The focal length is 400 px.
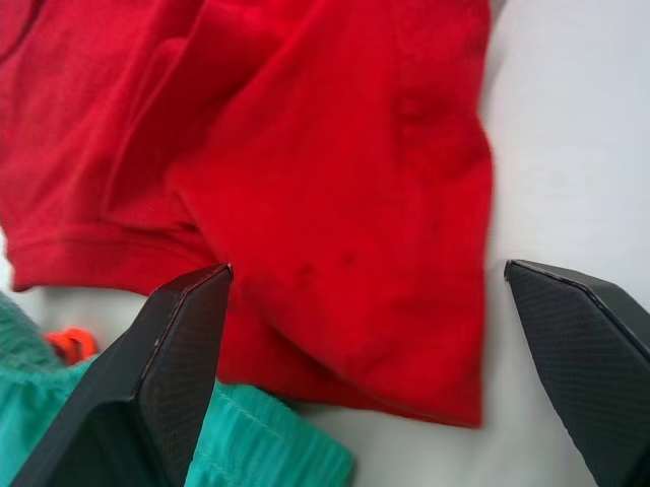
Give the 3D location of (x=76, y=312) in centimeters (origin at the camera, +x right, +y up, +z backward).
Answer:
(-10.4, -2.9, -16.5)

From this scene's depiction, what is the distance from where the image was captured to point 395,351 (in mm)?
93

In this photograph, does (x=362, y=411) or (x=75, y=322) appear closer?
(x=362, y=411)

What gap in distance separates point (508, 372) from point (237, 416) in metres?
0.068

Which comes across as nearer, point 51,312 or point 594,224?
point 594,224

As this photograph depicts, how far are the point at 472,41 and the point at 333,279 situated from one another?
6.9cm

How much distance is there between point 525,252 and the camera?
9.8 cm

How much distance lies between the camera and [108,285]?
0.495 feet

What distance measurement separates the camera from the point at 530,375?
0.302 feet

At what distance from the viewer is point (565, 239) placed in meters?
0.096

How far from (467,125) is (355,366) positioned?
6.6 centimetres

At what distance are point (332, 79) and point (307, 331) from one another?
0.236ft

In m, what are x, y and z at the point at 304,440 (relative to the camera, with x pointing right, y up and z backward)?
(-0.006, -0.051, -0.103)

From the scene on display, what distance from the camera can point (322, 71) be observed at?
0.387ft

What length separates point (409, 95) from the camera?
4.01 inches

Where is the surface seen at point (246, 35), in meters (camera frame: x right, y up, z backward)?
(-0.025, 0.065, -0.124)

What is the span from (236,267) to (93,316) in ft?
0.298

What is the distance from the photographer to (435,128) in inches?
4.00

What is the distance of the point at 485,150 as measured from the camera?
0.329ft

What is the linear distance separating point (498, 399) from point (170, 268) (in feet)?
0.340

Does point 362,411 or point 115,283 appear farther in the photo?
point 115,283
